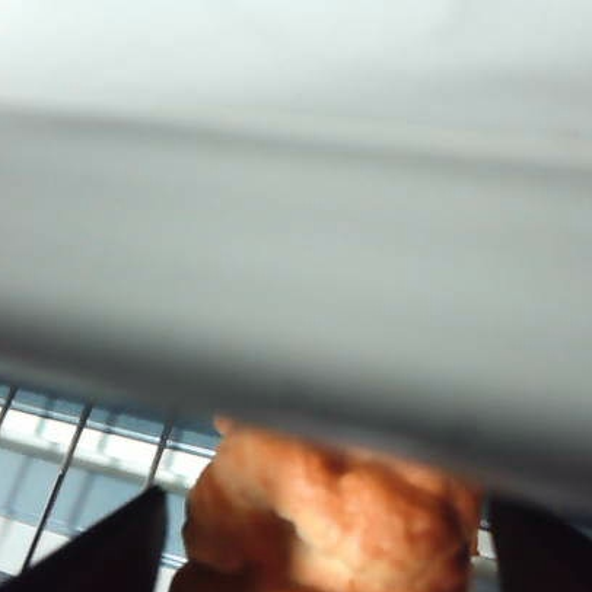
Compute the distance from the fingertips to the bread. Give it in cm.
2.6

